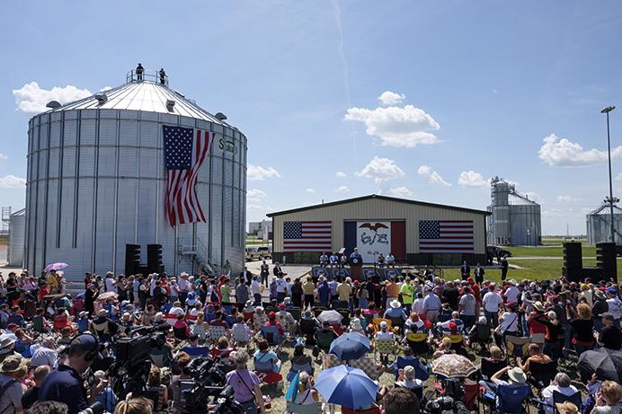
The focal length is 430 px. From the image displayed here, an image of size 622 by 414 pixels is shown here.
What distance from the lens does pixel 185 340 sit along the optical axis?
12594mm

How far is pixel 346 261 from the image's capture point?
130ft

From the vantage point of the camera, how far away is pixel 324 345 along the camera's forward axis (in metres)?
11.5

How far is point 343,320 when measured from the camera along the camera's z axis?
13.8 meters

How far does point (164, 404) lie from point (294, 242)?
35.9 metres

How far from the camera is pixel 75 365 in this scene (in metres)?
4.53

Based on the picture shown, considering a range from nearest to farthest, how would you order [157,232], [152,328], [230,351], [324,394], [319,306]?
1. [324,394]
2. [152,328]
3. [230,351]
4. [319,306]
5. [157,232]

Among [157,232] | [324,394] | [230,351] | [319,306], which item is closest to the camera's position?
[324,394]

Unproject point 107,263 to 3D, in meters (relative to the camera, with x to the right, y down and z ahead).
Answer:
(-12.47, 3.47, 26.14)

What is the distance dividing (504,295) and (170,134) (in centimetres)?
2217

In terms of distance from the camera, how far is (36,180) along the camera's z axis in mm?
28312

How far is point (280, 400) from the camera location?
8758mm

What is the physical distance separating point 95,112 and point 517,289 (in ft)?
84.9

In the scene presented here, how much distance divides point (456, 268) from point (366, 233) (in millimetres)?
8793

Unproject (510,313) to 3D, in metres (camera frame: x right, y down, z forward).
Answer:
(5.20, 2.78, 11.11)

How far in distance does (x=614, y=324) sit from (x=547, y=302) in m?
3.78

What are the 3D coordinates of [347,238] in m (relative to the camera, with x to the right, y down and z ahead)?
(3.54, 3.06, 41.53)

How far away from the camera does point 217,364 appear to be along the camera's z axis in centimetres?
671

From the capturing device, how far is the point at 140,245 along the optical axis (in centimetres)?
2661

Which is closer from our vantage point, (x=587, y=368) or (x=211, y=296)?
(x=587, y=368)

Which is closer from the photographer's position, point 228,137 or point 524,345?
point 524,345

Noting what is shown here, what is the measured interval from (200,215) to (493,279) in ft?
66.0
